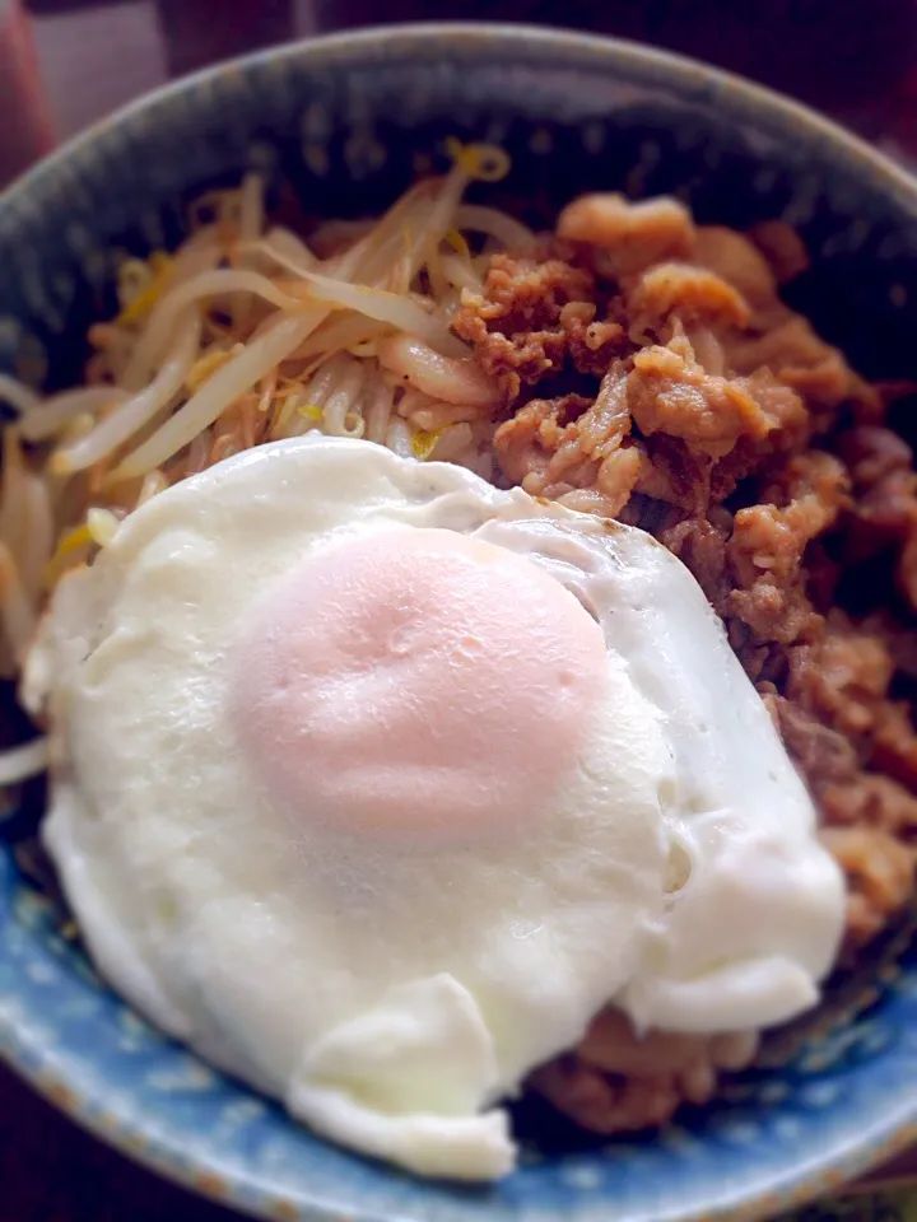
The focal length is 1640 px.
I'm curious how wide the egg yolk is. Measure in m.
0.041 metres
gripper aperture needed for the fried egg (m)?
0.094 metres
Calculate the distance from the egg yolk @ (x=417, y=685) to the fried egg @ (x=418, y=791). Measure in m.
0.012 metres
